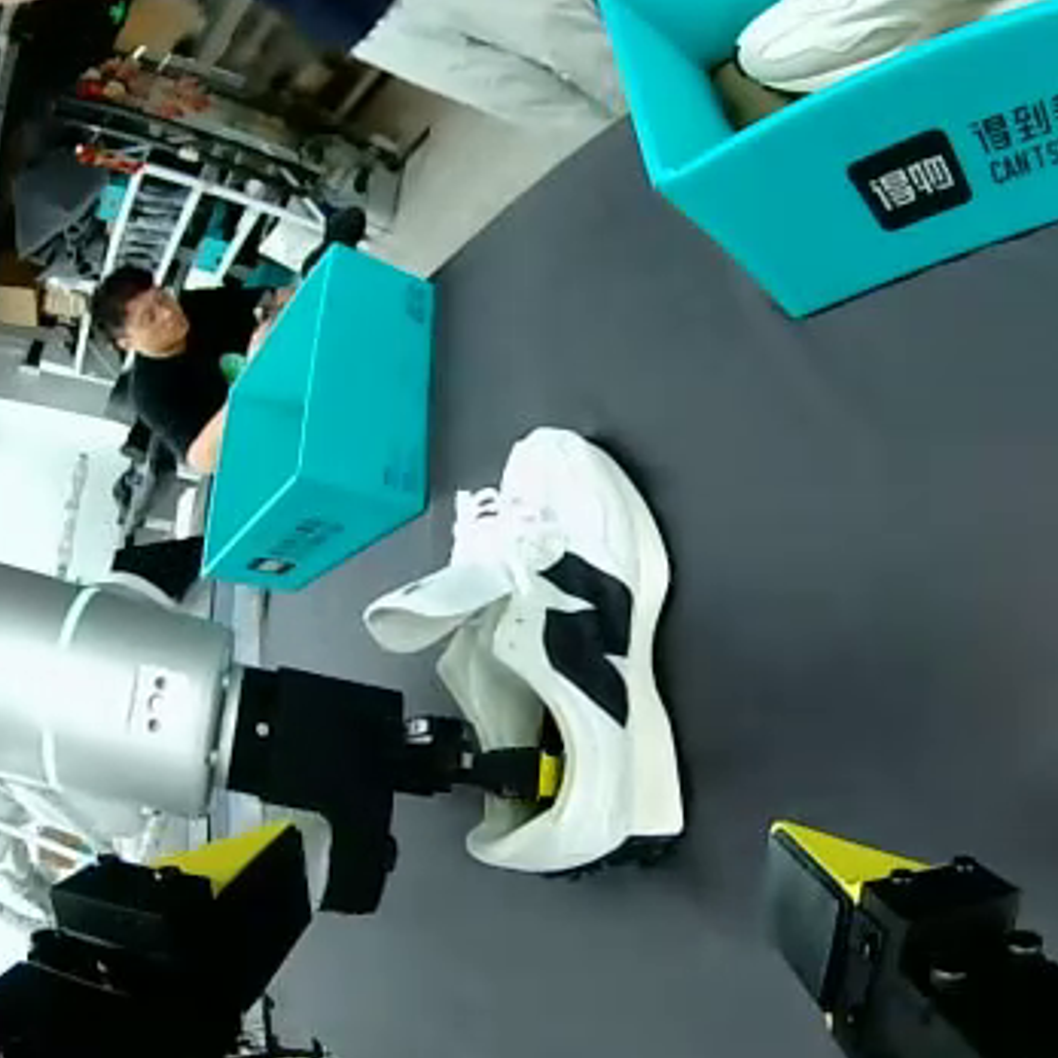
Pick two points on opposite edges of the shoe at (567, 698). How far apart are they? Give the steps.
Actual span ≈ 23.8 cm
Edges: (476, 496), (632, 840)
Span in the image = √((632 − 476)² + (840 − 496)²) = 378 px
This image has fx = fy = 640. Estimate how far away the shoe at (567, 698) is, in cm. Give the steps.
Distance = focal length × actual span ÷ span in the image = 640 × 23.8 ÷ 378 = 40.3 cm
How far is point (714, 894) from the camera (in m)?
0.336
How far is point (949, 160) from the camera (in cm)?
20.0
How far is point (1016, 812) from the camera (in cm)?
22.2
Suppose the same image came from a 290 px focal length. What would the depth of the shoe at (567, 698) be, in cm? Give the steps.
Distance = focal length × actual span ÷ span in the image = 290 × 23.8 ÷ 378 = 18.3 cm
